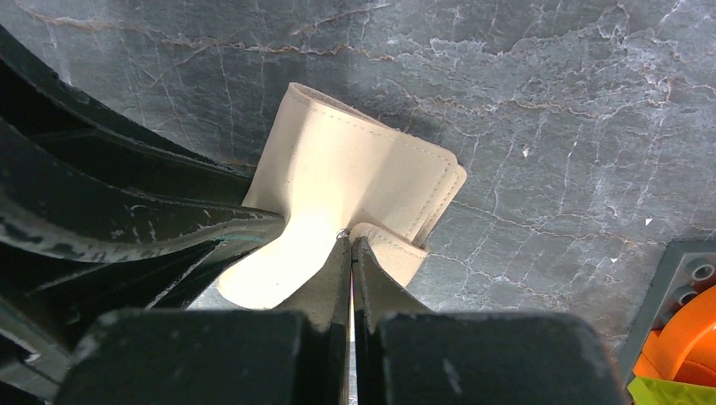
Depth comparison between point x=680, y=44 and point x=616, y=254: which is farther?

point x=616, y=254

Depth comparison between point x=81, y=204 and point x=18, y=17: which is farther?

point x=18, y=17

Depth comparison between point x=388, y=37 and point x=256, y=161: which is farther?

point x=256, y=161

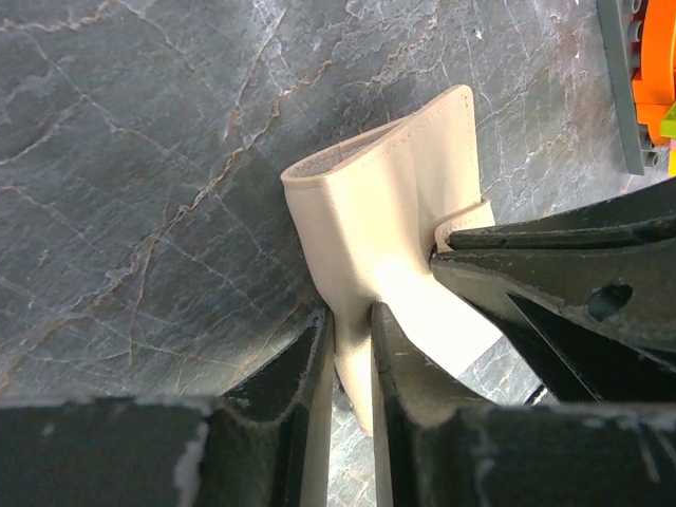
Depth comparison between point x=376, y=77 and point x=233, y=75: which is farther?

point x=376, y=77

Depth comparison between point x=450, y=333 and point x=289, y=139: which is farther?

point x=450, y=333

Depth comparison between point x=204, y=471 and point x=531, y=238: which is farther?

point x=531, y=238

